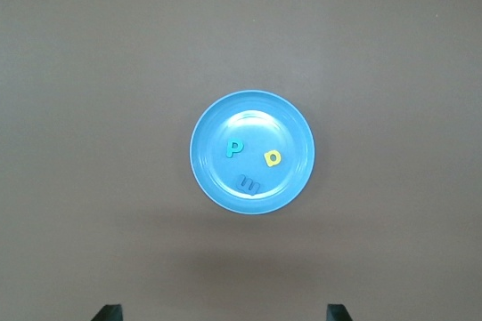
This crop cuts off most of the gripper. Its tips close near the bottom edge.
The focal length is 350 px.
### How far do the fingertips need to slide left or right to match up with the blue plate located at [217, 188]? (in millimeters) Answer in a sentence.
Compared with the fingertips, the blue plate located at [217, 188] sits off to the side by 39 millimeters left.

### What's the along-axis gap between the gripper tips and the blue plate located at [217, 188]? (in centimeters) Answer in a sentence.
The gripper's remaining advance to be level with the blue plate located at [217, 188] is 40.3 centimeters.

